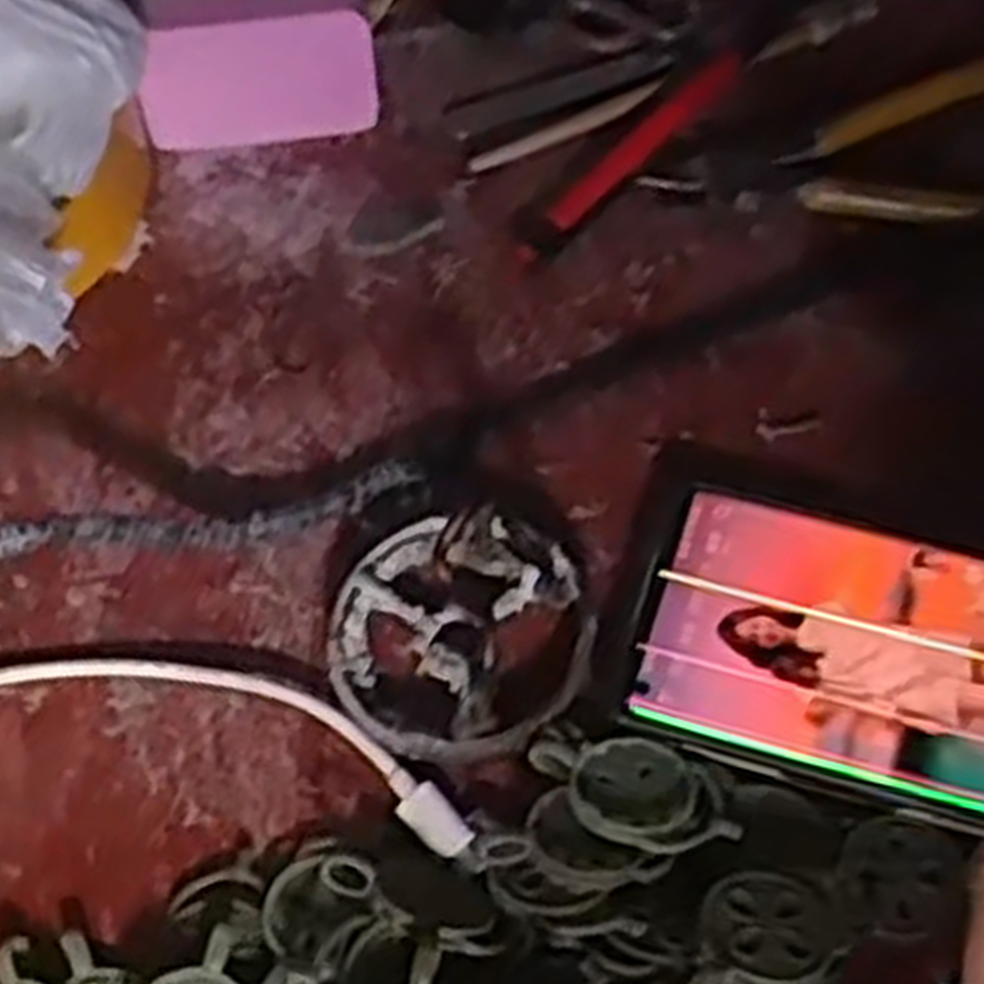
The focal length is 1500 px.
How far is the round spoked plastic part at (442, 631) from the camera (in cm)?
38.4
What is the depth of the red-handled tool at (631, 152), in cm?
46.7
